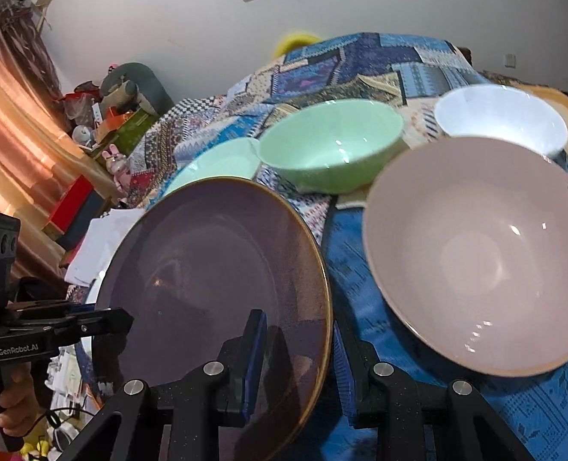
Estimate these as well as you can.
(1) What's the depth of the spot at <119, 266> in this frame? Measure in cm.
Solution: 19.2 centimetres.
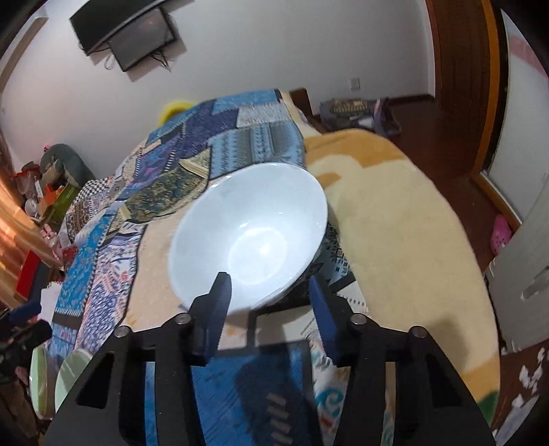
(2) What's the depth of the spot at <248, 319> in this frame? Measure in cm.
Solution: 15.6 centimetres.
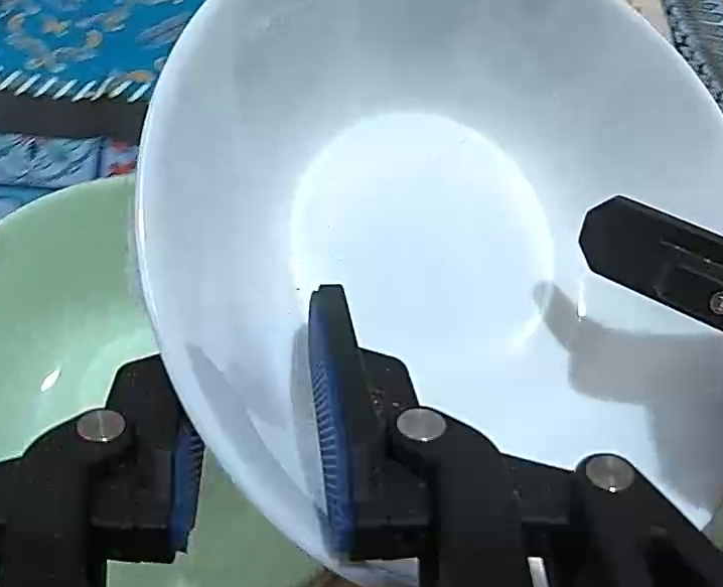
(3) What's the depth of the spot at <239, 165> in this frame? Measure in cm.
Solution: 12.0 centimetres.
